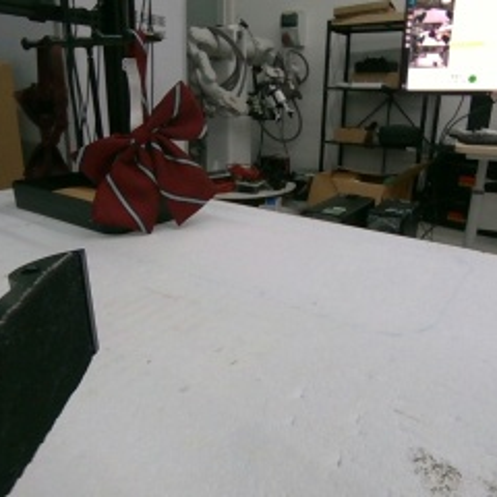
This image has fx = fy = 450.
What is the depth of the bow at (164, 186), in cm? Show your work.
Physical size: about 10.0 cm
Edges: (128, 134), (187, 219)
Size in pixels = sqrt((187 - 128)^2 + (219 - 134)^2) = 103 px
Depth = focal length * physical size / size in pixels = 450 * 10.0 / 103 = 43.7 cm
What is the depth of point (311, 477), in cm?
16.8
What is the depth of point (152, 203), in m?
0.44
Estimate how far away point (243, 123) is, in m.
3.27
